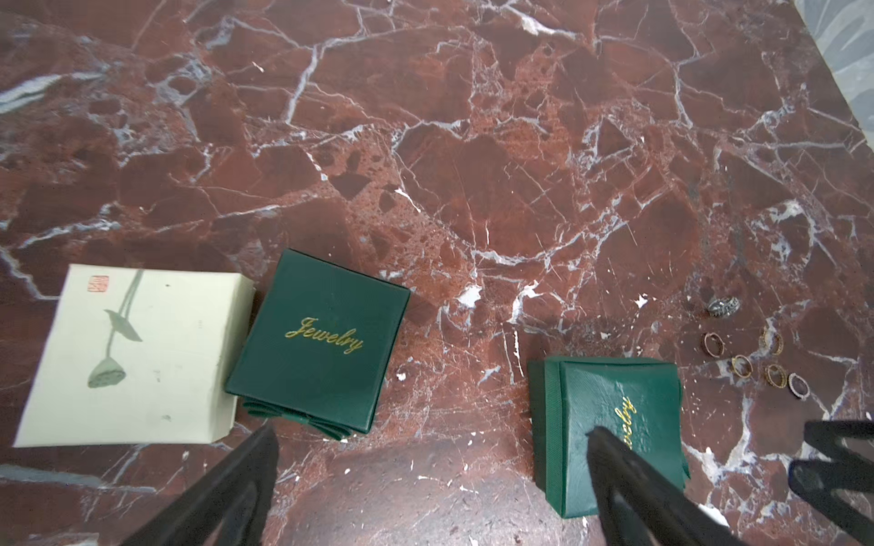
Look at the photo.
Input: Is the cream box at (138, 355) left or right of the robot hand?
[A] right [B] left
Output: [B]
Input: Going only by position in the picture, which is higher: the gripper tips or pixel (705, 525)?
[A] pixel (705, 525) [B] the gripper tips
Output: [B]
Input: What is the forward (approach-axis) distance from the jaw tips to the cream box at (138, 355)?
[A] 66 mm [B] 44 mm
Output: [A]
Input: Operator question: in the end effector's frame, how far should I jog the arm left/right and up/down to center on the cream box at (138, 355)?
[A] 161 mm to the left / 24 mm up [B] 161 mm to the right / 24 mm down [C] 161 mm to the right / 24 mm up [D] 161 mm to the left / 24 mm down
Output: [D]
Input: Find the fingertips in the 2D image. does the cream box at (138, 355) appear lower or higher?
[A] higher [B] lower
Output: [A]
